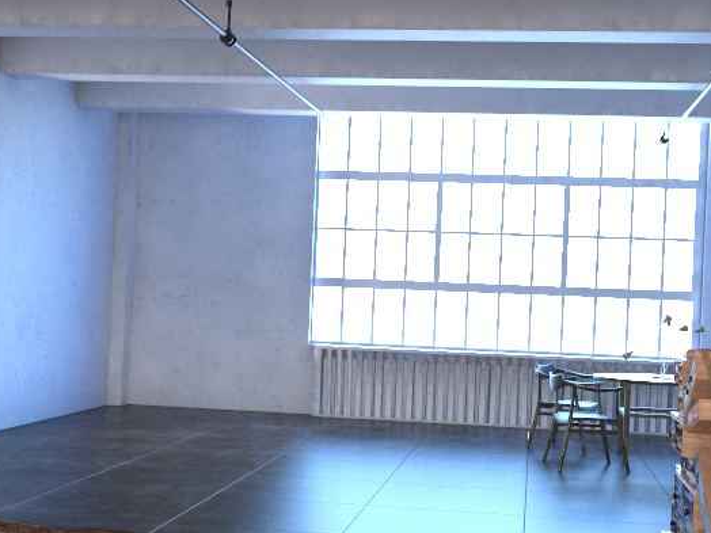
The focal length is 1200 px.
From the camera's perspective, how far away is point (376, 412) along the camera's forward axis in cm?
1430

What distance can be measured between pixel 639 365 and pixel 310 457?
5.07 m

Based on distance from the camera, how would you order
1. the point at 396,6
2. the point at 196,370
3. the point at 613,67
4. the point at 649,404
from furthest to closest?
the point at 196,370 > the point at 649,404 > the point at 613,67 > the point at 396,6

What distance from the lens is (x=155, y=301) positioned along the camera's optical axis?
14998 millimetres

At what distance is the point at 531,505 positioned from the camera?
8.66 meters

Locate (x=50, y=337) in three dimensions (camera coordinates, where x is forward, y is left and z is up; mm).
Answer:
(12997, 3297, -765)

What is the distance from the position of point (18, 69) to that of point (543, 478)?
6.23m

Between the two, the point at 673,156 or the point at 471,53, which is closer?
the point at 471,53

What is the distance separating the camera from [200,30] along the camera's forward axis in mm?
9342

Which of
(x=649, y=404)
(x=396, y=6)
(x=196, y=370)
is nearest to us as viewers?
(x=396, y=6)

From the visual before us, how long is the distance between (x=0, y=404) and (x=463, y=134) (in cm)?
629

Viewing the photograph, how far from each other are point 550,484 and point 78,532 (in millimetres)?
4183

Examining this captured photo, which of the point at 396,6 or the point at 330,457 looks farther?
the point at 330,457

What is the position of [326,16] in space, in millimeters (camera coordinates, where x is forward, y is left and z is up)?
(9111, 222, 1878)

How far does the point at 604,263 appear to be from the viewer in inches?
563

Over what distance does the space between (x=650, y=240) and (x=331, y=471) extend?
237 inches

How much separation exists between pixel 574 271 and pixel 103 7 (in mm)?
7072

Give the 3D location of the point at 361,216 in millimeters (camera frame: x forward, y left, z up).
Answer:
(14760, -74, 613)

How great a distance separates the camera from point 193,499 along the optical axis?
832 centimetres

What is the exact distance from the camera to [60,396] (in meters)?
13.3

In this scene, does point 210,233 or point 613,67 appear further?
point 210,233

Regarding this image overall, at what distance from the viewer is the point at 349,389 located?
14.4 meters

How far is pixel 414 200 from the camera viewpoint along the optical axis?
14671 mm
